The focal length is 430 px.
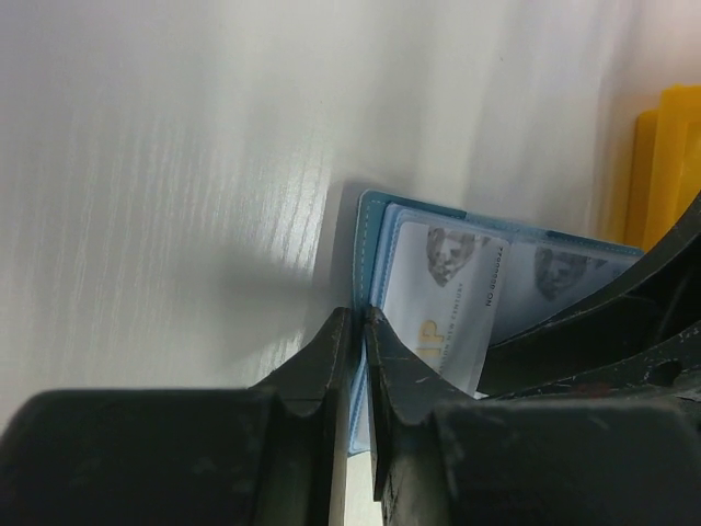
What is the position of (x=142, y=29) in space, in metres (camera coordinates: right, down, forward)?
(-0.056, -0.061, 0.110)

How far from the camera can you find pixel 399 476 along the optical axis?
5.8cm

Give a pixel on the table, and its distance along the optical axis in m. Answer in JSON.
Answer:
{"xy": [165, 164], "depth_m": 0.120}

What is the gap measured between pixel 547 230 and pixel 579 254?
1.7 cm

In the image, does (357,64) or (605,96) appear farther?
(605,96)

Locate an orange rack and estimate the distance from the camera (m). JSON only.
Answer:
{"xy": [670, 153], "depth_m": 0.193}

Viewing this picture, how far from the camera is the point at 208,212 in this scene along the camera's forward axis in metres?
0.128

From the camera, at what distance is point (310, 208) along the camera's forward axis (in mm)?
144

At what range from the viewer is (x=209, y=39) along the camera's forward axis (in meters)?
0.118

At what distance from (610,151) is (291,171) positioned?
0.572 ft

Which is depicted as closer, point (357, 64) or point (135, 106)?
point (135, 106)

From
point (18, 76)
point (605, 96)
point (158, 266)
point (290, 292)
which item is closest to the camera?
point (18, 76)

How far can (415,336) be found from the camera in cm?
16.3

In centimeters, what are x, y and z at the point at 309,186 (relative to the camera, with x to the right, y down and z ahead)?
(-1.5, -2.5, 14.2)

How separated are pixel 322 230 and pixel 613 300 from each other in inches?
4.26

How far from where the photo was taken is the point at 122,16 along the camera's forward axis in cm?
10.8

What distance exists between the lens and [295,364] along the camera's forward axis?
93mm

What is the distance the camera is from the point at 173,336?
13.1cm

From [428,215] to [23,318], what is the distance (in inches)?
5.02
